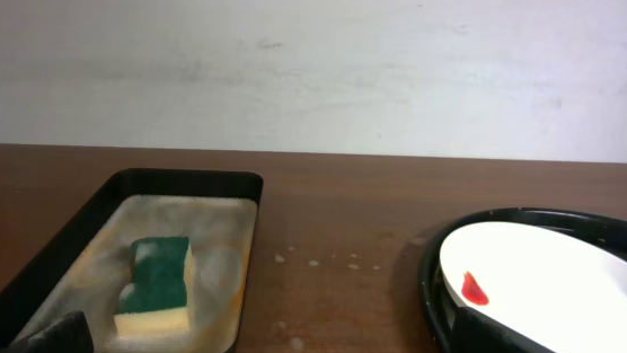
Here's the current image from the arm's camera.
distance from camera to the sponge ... 281 millimeters.
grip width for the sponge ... 51 millimeters.
